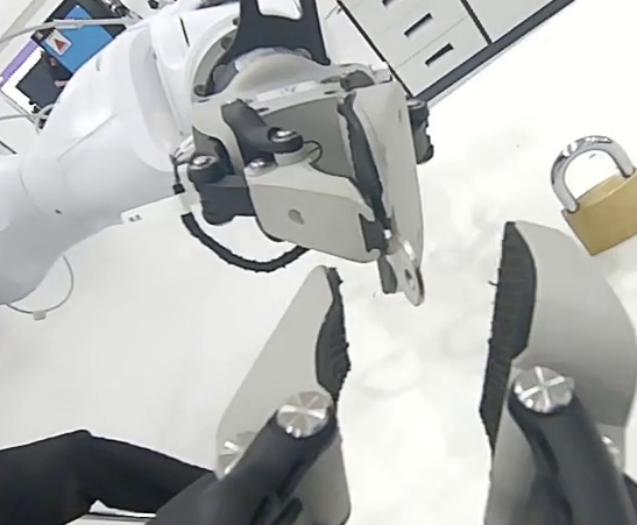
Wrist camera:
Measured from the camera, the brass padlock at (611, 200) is 25.5 cm away.
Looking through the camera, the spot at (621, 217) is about 26.0 cm away.
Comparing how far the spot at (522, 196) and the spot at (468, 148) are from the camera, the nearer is the spot at (522, 196).
